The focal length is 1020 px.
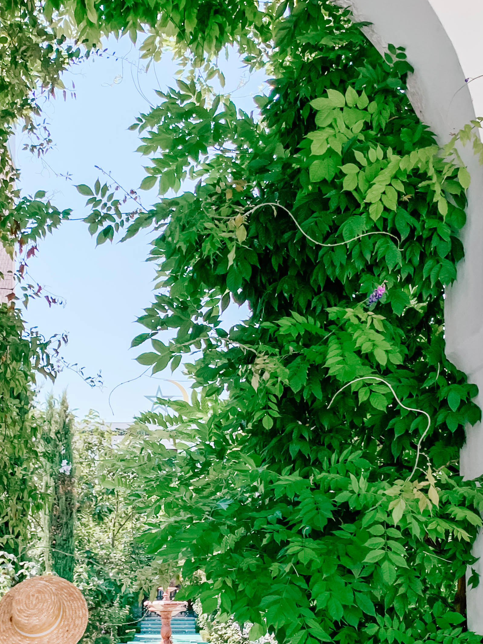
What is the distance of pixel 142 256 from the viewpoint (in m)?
2.97

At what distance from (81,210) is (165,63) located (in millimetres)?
1365

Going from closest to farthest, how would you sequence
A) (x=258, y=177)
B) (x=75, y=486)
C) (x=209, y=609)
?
(x=209, y=609), (x=258, y=177), (x=75, y=486)

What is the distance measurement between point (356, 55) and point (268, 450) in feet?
3.89

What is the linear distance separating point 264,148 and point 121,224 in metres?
0.47

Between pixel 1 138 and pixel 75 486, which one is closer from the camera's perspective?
pixel 1 138

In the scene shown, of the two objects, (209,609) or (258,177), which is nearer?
(209,609)

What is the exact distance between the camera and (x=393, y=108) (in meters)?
2.84

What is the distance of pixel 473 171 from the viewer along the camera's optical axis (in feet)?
9.00

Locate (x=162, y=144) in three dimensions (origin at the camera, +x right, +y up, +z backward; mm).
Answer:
(-224, 493, -2904)

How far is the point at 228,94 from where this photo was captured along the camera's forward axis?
305 centimetres

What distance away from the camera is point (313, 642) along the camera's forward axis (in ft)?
8.17

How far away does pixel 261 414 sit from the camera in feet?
9.19

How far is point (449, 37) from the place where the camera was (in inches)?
106

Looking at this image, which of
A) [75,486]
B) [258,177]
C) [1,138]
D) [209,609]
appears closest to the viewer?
[209,609]

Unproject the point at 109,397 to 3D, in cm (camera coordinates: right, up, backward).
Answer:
(-44, -25, -336)

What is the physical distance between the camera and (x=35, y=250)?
12.5 feet

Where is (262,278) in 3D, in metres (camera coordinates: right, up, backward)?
(0.06, 0.13, -3.09)

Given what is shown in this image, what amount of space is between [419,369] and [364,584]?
0.66 m

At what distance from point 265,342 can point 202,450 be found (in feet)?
1.19

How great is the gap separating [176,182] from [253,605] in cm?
120

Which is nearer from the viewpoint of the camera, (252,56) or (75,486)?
(252,56)

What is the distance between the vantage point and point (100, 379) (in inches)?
160
